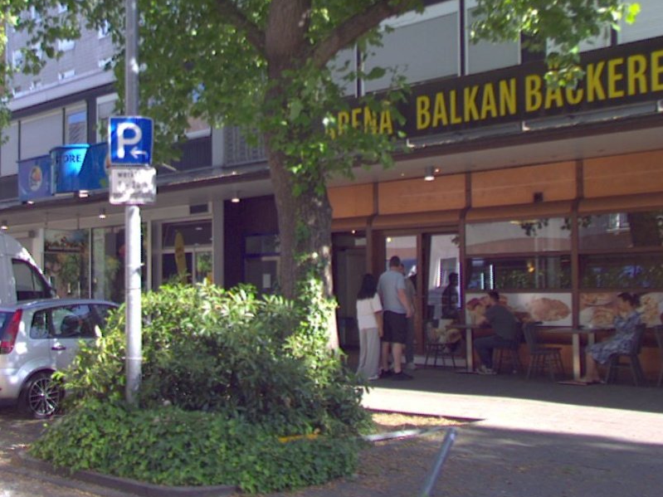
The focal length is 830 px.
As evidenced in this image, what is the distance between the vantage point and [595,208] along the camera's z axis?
13.5 metres

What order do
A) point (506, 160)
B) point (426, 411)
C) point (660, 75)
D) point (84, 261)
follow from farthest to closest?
point (84, 261)
point (506, 160)
point (660, 75)
point (426, 411)

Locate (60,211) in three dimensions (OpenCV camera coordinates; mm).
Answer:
(-6423, -851, 18898)

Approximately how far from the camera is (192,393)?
7485 mm

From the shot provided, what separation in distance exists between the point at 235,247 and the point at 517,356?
23.4 feet

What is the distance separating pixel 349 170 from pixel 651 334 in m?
6.17

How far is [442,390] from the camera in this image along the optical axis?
1232 cm

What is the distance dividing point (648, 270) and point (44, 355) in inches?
418

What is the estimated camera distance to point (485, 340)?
13716 mm

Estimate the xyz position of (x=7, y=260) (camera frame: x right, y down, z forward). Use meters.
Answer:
(-5.03, 0.19, 12.26)

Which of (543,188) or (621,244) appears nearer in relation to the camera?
(543,188)

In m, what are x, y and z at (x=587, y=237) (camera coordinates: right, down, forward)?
(3.98, -0.16, 13.90)

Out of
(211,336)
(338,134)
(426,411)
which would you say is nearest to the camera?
(211,336)

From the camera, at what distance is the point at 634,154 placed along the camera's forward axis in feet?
44.1

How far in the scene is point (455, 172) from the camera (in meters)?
14.9

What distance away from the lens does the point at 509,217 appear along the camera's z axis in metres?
14.3

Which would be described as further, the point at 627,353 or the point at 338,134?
the point at 627,353

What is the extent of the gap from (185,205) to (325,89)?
417 inches

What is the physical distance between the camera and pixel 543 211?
14.0 m

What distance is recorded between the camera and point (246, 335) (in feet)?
23.5

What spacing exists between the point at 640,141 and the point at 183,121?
675cm

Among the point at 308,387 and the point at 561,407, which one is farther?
the point at 561,407

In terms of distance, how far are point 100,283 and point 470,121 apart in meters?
12.3
